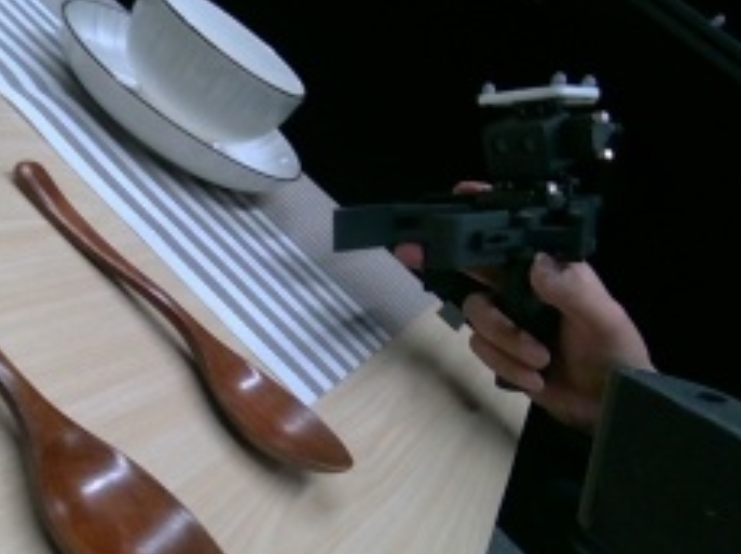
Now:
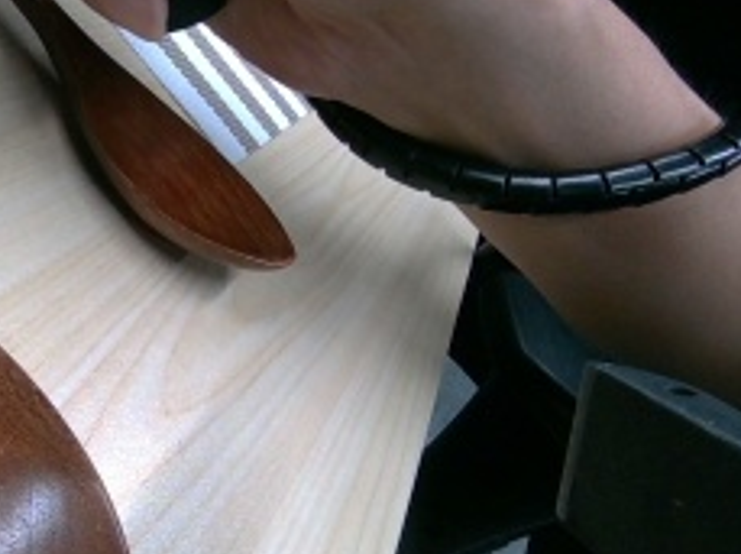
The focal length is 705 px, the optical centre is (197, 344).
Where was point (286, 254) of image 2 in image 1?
[347, 462]
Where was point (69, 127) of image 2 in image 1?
[203, 390]
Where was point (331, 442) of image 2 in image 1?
out of view
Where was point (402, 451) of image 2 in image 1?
out of view
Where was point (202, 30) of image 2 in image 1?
[279, 316]
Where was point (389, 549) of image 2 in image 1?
out of view
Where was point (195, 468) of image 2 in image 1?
out of view
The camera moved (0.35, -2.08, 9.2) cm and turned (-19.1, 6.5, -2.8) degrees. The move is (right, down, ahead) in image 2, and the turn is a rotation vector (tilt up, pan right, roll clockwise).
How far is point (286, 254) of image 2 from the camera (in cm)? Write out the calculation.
Same point in image 1: (347, 462)
Lens distortion: small
Without the rotation = (347, 462) rotated by (19.1, -6.5, 2.8) degrees = (264, 230)
Disparity in y = 230 - 254 = -24 px
Pixels from centre = 230 - 344 = -114 px
Depth = (focal length × move down - pixels from centre × move ahead) / disparity = (705 × (-2.08) - (-114) × 9.2) / (-24) = (-1466.4 - (-1048.8)) / (-24) = -417.6 / (-24) = 17.4 cm
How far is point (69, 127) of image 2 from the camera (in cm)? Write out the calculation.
Same point in image 1: (203, 390)
Lens distortion: small
Without the rotation = (203, 390) rotated by (19.1, -6.5, 2.8) degrees = (124, 148)
Disparity in x = 124 - 69 = 55 px
Pixels from centre = 124 - 197 = -73 px
Depth = (focal length × move right - pixels from centre × move ahead) / disparity = (705 × 0.35 - (-73) × 9.2) / 55 = (246.75 - (-671.6)) / 55 = 918.35 / 55 = 16.7 cm
